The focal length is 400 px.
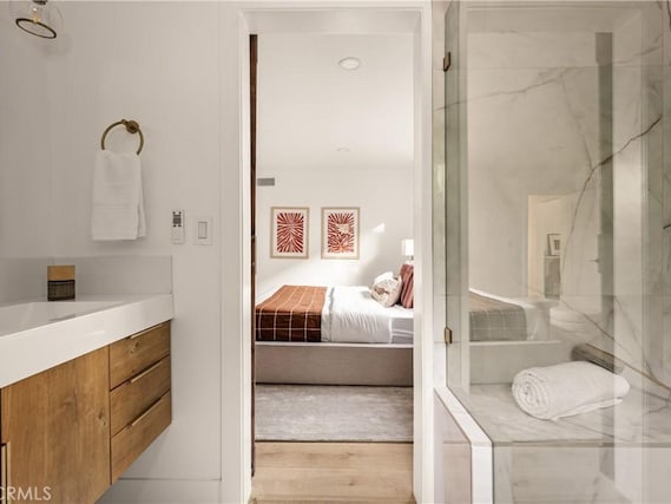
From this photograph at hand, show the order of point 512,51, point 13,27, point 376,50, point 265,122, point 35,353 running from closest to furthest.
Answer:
1. point 35,353
2. point 512,51
3. point 13,27
4. point 376,50
5. point 265,122

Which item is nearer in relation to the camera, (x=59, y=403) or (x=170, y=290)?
(x=59, y=403)

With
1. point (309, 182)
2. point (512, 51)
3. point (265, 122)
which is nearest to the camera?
point (512, 51)

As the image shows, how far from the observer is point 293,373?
3.20 m

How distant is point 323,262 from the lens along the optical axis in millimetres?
6217

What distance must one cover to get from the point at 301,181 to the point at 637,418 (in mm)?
5610

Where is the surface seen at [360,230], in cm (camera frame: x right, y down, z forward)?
(38, -32, 617)

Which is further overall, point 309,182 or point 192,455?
point 309,182

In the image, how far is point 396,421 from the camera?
2.54m

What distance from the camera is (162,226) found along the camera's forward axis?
1741 millimetres

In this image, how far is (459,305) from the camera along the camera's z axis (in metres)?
1.60

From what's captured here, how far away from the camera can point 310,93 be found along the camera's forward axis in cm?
316

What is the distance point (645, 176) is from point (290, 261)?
18.2 ft

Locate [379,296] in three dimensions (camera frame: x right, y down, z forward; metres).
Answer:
(0.44, 0.45, 4.05)

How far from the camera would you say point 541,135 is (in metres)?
1.15

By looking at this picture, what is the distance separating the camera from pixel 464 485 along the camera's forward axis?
1.24m

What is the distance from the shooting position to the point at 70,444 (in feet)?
3.37

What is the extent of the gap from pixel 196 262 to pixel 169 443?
79 centimetres

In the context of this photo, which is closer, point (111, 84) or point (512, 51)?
point (512, 51)

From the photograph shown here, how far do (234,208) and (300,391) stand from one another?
1845 mm

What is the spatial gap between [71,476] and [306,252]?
5.22 meters

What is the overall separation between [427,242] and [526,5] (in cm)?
88

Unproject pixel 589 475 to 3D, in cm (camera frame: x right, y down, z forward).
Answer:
(60, 53, 96)
